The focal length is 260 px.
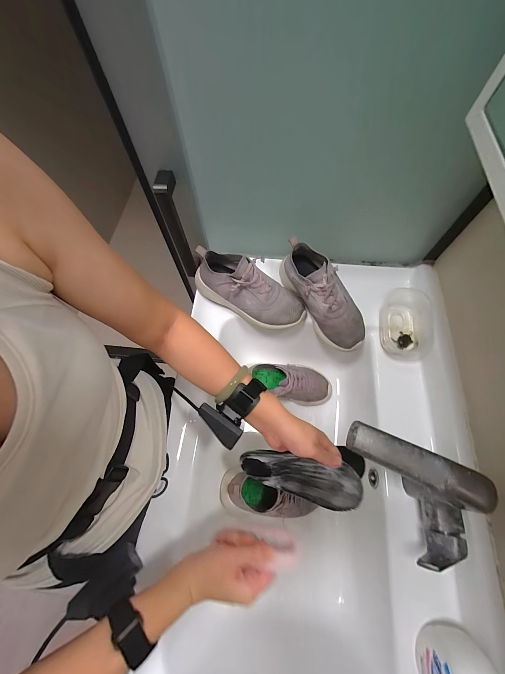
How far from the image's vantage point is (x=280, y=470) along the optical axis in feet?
1.350

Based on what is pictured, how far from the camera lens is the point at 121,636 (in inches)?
10.12

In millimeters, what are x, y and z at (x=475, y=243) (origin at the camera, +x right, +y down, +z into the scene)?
(392, -165, 462)

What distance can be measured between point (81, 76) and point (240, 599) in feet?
2.187

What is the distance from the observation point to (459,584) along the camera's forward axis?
362mm

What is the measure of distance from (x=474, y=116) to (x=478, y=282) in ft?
0.984

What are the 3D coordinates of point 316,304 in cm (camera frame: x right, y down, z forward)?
(11.8, -6.0, 48.5)

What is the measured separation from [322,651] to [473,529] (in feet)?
0.927

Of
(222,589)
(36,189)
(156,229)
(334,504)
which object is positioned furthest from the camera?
(156,229)

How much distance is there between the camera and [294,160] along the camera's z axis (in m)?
0.418

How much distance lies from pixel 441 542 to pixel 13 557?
1.477 feet

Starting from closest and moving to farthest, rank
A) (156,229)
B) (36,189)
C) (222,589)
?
(36,189) → (222,589) → (156,229)

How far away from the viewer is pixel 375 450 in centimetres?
28.7

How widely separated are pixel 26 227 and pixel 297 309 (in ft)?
1.351

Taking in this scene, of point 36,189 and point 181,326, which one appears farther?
point 181,326

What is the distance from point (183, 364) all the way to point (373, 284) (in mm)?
472

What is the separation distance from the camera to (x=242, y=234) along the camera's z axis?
26.86 inches

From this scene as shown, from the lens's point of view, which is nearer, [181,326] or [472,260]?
[181,326]

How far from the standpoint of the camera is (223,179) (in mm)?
502

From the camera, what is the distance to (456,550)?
32.3cm

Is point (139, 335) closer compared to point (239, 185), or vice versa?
point (139, 335)

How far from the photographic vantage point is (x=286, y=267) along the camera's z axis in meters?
0.516

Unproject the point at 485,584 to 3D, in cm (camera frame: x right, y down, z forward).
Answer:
(30.5, 32.4, 34.4)
